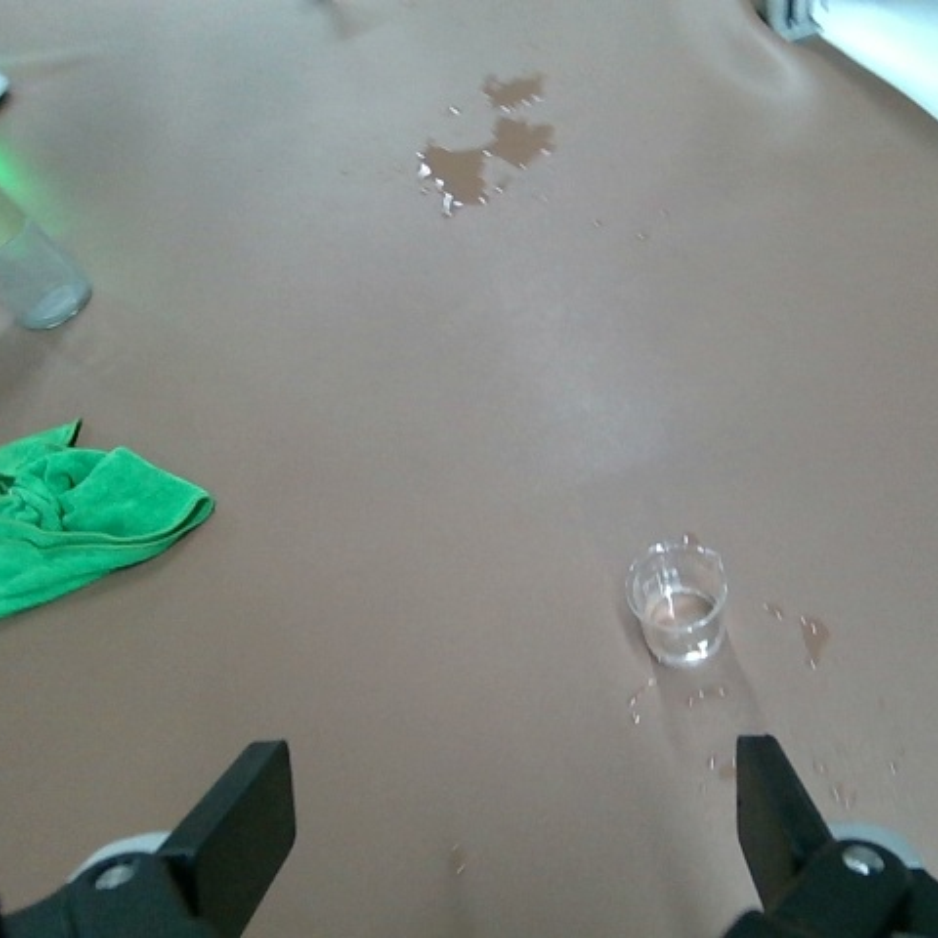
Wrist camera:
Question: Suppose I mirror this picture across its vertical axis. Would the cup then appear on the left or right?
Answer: left

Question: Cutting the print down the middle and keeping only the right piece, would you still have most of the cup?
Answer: yes

